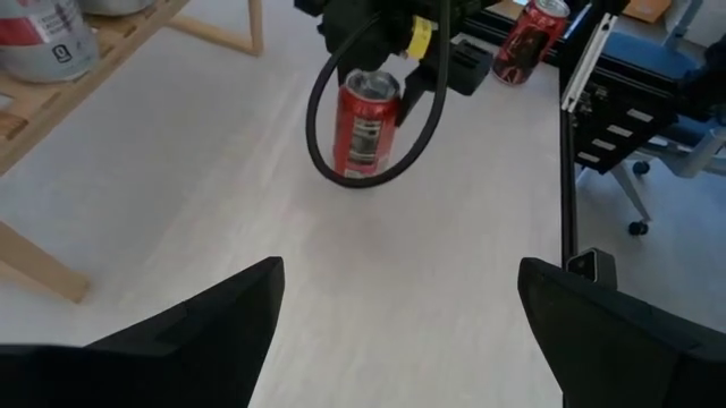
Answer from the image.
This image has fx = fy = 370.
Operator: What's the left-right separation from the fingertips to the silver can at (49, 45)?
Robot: That's 196 mm left.
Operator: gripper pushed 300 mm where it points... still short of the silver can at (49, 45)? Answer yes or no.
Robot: No
